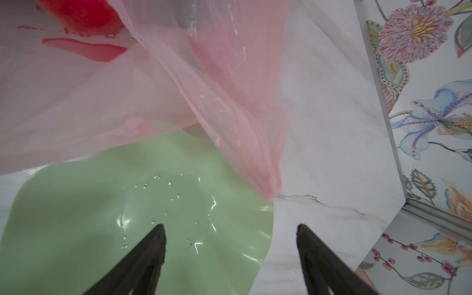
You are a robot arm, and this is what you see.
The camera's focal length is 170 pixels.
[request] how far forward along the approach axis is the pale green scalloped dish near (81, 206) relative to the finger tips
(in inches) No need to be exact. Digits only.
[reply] 2
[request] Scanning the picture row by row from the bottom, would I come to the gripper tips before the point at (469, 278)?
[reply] no
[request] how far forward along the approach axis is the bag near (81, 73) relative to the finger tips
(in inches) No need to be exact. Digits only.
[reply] 4
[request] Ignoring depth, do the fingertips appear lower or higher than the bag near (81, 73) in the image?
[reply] lower
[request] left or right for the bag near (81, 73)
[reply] left
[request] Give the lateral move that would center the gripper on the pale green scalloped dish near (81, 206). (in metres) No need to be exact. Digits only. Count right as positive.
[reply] -0.14
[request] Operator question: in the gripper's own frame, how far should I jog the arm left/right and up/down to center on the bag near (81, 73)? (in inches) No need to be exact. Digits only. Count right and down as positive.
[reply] (-5, -3)
